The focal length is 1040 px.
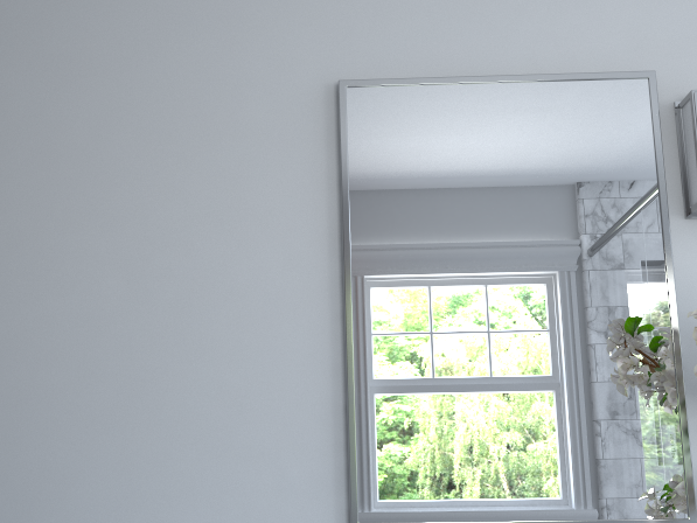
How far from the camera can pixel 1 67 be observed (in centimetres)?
233

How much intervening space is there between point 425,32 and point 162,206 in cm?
71

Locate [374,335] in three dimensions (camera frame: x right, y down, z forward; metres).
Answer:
(0.05, 0.16, 2.18)

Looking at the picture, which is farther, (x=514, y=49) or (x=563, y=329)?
(x=514, y=49)

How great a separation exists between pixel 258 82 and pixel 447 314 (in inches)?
26.6

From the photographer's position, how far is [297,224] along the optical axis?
2.27 metres

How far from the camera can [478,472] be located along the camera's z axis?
2125 millimetres

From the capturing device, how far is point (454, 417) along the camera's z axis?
84.7 inches

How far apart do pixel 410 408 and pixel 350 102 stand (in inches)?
27.0

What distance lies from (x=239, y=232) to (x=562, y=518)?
899 mm

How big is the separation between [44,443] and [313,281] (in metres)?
0.67

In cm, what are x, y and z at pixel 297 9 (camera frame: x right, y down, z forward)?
(-12, -57, 238)

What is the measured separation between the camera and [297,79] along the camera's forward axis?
7.69 feet

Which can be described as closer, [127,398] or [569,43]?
[127,398]

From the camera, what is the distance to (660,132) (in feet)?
7.56

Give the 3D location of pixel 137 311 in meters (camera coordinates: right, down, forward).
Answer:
(-0.46, 0.11, 2.21)

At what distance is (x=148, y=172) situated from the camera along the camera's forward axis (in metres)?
2.28

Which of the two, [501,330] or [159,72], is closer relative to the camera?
[501,330]

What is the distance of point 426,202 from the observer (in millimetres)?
2258

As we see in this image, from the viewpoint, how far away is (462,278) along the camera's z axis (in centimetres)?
222

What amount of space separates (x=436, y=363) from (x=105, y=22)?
108 centimetres
